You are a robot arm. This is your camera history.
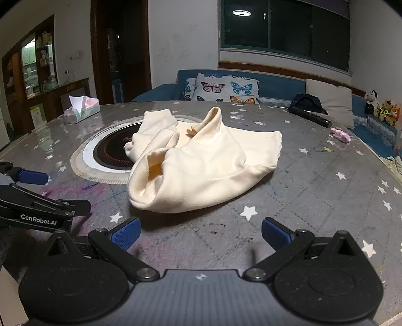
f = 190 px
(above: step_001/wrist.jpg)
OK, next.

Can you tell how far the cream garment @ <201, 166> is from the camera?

225 mm

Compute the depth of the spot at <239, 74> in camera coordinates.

1661 mm

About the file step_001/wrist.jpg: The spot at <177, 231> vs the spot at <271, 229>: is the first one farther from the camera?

yep

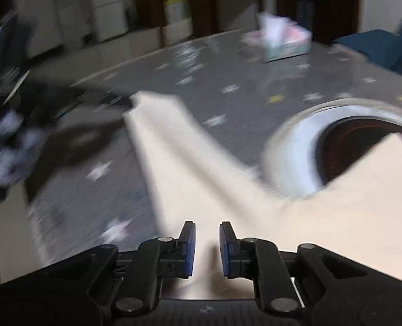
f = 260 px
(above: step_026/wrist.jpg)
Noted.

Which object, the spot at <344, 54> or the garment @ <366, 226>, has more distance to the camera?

the spot at <344, 54>

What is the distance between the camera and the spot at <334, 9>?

1981 mm

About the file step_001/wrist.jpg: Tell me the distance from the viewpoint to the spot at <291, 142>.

368 mm

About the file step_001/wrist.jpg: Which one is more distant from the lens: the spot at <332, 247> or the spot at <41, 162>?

the spot at <41, 162>

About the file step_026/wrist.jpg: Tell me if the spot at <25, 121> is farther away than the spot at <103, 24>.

nope

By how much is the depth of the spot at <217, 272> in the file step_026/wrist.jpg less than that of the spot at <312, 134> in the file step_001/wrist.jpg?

234 mm

